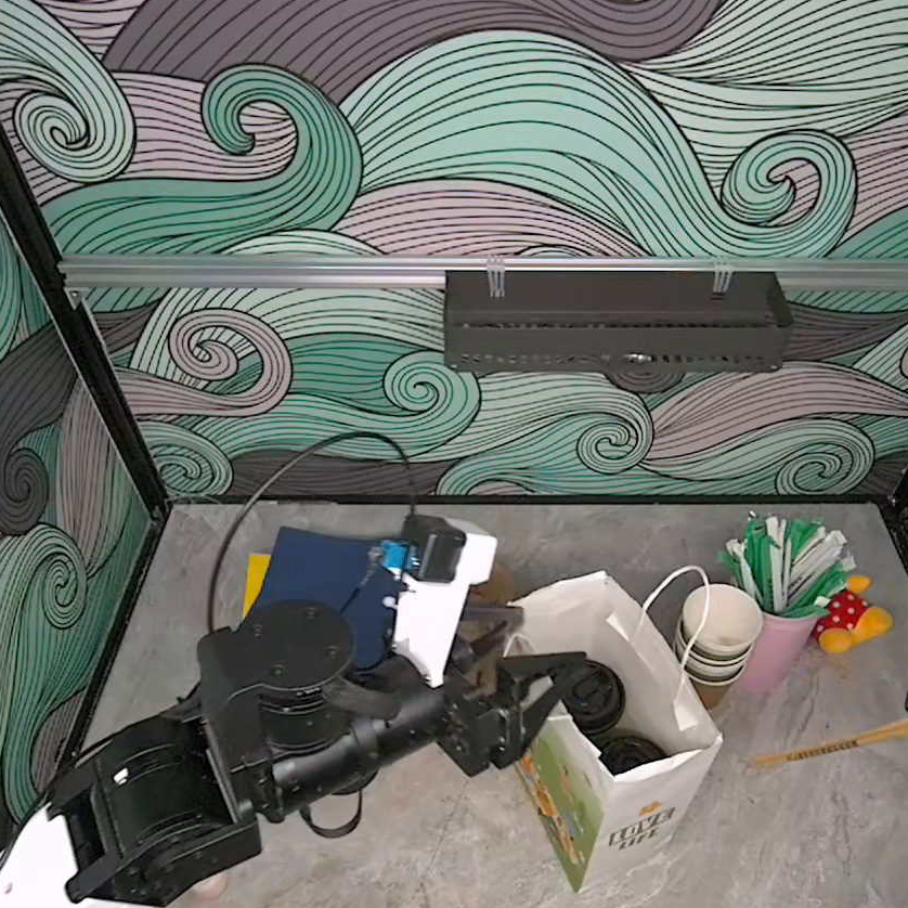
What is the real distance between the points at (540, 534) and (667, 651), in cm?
47.3
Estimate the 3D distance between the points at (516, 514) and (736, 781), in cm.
50.7
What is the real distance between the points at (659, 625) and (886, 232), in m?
0.585
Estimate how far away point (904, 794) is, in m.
0.930
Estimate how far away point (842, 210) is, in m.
0.930
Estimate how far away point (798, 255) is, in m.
0.971
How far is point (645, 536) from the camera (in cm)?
119.2
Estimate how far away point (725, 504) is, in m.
1.248
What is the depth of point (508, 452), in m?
1.197
